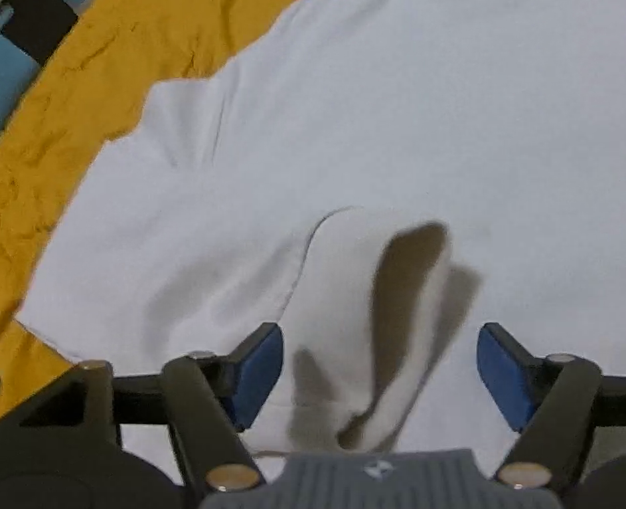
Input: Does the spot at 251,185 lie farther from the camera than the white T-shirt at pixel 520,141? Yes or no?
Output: yes
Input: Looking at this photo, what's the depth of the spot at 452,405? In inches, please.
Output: 5.8
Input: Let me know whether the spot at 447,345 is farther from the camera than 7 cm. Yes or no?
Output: yes
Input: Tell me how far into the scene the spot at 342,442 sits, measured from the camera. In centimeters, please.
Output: 14.8
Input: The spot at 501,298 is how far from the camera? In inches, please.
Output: 6.2
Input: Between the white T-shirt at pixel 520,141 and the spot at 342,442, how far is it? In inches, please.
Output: 5.4
